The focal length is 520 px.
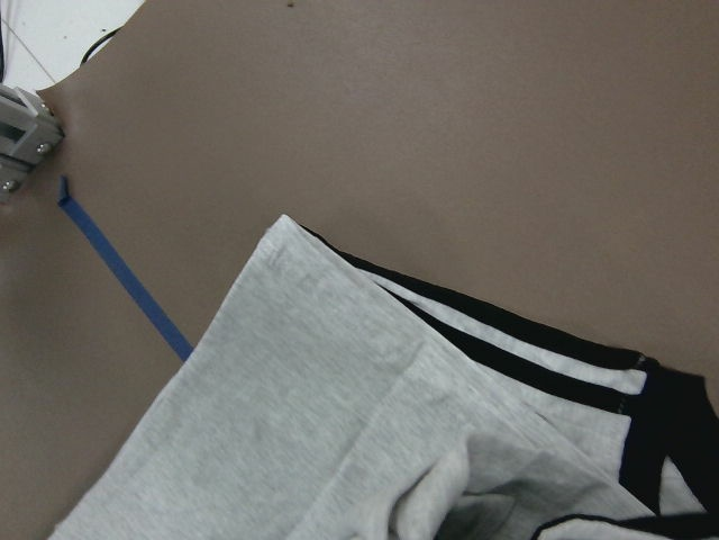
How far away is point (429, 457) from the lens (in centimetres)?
27.0

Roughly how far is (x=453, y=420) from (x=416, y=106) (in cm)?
17.1

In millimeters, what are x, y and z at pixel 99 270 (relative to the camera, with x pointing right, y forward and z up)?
(-162, 322, -1)

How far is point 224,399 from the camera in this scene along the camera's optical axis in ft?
0.966

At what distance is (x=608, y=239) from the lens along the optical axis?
26.1 centimetres

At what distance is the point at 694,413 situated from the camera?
244 mm

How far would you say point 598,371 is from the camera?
254 mm

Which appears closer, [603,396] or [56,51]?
[603,396]

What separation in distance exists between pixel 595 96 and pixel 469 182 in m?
0.079

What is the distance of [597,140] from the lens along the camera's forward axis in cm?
26.8

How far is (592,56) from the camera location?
27.4 cm

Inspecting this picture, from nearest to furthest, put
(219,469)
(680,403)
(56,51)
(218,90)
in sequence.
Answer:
(680,403) < (219,469) < (218,90) < (56,51)

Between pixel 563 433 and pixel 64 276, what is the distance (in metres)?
0.305

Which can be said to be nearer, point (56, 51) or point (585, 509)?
point (585, 509)

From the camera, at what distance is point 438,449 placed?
0.269 meters

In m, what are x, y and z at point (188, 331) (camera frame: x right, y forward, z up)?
(-0.102, 0.306, -0.037)

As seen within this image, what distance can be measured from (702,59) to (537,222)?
0.117 metres

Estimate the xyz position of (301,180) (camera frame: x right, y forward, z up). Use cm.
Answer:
(-3.4, 30.0, 5.1)

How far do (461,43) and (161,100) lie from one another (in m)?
0.185

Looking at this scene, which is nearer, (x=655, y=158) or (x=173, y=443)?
(x=655, y=158)

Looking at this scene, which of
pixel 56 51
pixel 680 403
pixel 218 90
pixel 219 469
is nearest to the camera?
pixel 680 403

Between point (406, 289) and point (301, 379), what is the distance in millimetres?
76

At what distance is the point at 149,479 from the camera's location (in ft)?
0.980
